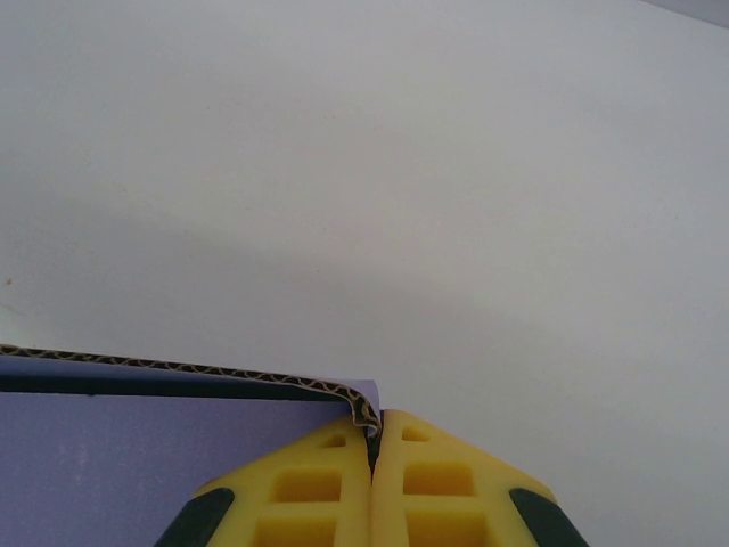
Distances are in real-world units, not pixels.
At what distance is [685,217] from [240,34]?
0.323 metres

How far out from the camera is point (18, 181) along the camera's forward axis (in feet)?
0.817

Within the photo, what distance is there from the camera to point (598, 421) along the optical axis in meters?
0.217

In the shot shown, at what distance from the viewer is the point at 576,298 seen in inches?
9.72

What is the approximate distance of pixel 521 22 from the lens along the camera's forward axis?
35.0 centimetres

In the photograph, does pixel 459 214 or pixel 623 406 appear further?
pixel 459 214

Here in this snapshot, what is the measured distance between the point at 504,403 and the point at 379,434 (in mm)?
153

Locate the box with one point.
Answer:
[171, 456]

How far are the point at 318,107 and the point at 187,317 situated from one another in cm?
16.1

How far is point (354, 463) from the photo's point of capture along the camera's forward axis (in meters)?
0.072

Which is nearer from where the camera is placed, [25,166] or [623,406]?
[623,406]

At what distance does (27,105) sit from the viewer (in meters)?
0.273

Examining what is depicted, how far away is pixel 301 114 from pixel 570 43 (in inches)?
8.70

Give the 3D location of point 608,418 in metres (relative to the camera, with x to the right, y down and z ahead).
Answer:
(0.120, 0.072, 0.218)

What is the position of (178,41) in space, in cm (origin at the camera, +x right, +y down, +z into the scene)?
(-13.2, -16.2, 30.8)

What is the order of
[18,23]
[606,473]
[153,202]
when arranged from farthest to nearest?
1. [18,23]
2. [153,202]
3. [606,473]

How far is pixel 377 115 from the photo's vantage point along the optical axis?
0.296m

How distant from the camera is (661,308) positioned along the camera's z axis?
0.814 feet
